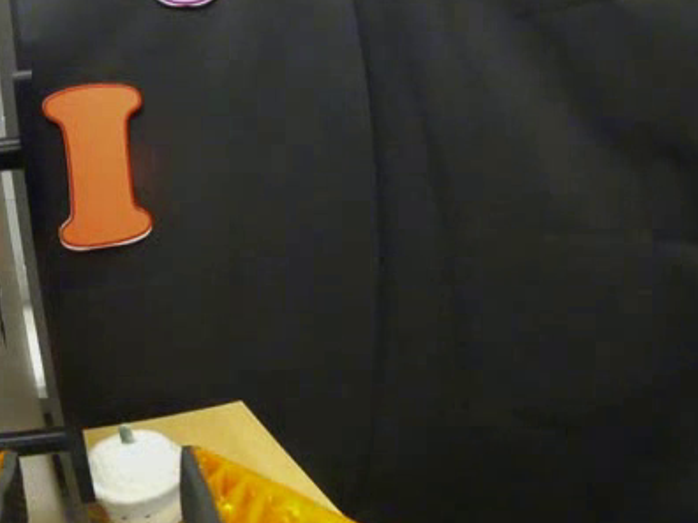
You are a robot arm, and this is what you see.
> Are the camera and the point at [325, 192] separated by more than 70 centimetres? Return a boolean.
true
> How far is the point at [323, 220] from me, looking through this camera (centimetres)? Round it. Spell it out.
one hundred eleven centimetres
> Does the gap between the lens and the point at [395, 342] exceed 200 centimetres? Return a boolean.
false
